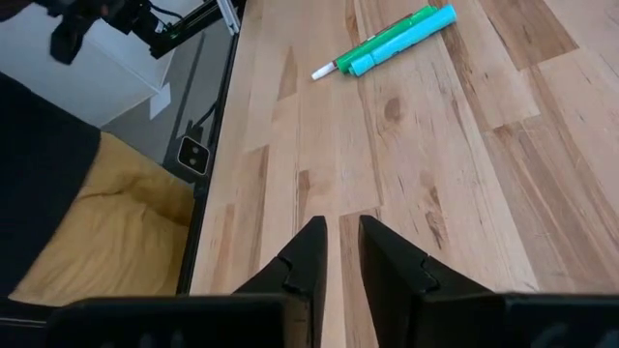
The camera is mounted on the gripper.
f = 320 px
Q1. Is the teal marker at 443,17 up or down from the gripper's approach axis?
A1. up

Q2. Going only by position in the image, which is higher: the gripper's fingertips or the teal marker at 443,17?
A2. the teal marker at 443,17

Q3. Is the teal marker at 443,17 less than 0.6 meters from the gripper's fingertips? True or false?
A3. true

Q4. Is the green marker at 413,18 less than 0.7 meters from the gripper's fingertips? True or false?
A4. true

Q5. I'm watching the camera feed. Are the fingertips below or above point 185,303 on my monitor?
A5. above

